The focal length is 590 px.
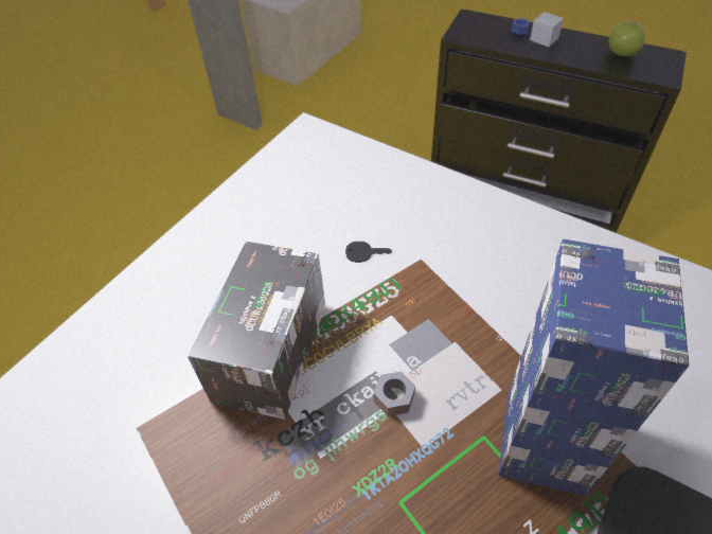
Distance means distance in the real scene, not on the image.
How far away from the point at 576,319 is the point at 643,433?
238mm

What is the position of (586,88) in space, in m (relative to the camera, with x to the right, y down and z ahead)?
(0.533, -0.413, 1.334)

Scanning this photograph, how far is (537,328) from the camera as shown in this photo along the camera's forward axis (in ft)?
1.299

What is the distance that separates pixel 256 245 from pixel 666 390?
349mm

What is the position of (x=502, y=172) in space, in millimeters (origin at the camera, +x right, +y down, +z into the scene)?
(408, -263, 1611)

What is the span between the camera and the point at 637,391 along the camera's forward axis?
32.9 centimetres

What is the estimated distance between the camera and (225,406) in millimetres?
519

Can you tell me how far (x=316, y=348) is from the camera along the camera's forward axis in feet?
1.819

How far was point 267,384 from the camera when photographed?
1.520ft

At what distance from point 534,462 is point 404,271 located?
0.240 m

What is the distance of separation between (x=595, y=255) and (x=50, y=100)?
257.3 centimetres

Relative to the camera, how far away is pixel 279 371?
465mm

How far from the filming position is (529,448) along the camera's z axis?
0.420 metres

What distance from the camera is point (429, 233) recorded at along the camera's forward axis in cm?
64.4

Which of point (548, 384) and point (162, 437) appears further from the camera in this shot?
point (162, 437)

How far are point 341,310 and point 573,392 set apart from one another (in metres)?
0.276

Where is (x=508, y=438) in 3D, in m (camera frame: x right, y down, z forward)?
(0.118, 0.133, 0.451)

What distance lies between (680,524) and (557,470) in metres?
0.101

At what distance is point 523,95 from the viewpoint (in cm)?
137.6
